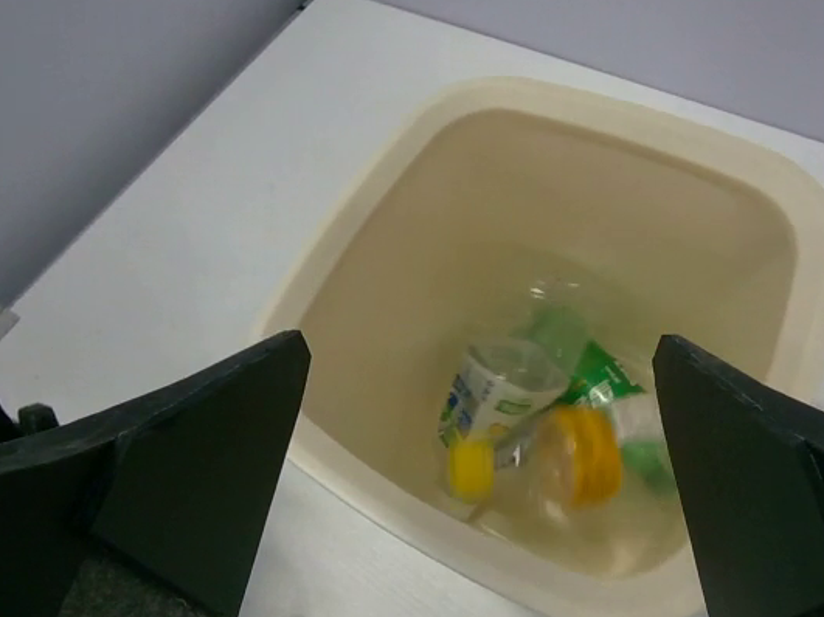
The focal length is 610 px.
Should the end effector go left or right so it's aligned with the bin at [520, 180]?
right
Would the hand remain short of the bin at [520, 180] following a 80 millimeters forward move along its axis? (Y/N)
Y
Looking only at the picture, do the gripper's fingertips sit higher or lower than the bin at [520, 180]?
lower
